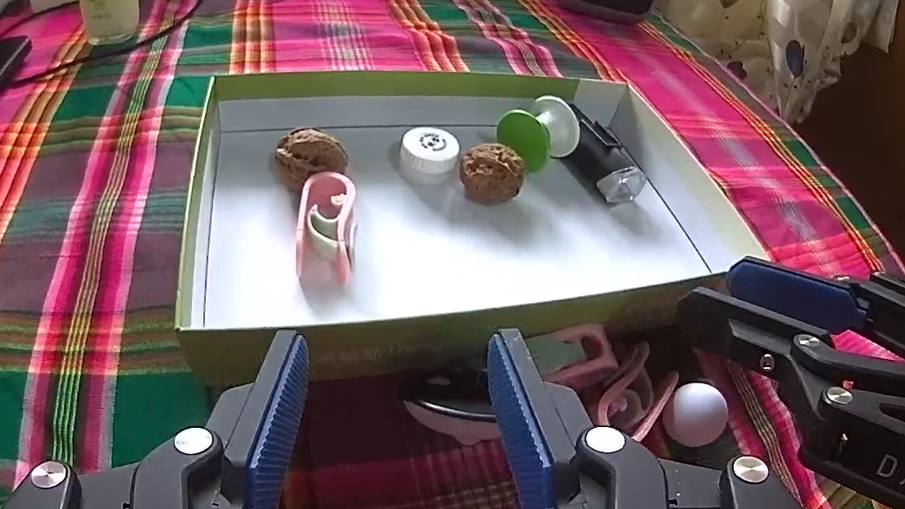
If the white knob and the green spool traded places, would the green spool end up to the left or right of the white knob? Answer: right
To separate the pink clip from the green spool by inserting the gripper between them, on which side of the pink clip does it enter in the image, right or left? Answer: right
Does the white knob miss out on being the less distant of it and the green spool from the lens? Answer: no
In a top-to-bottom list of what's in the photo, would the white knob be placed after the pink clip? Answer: yes
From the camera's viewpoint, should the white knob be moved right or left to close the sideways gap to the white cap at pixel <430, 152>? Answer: left
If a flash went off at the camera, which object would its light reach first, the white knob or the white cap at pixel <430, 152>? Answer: the white knob
